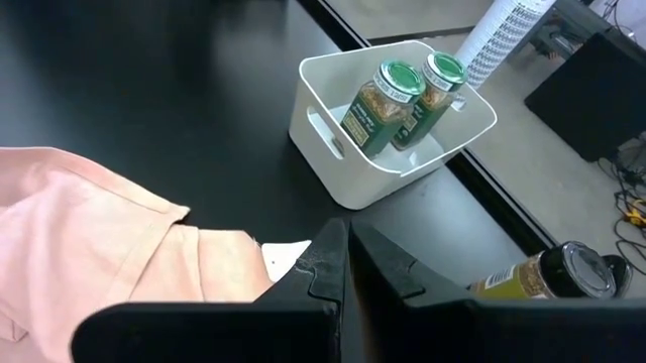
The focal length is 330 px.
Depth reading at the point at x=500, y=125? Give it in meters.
2.09 meters.
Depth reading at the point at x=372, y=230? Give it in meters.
0.10 meters.
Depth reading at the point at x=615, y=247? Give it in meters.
1.76 meters.
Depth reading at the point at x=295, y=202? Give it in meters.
0.31 meters.
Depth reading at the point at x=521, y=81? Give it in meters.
2.53 meters.
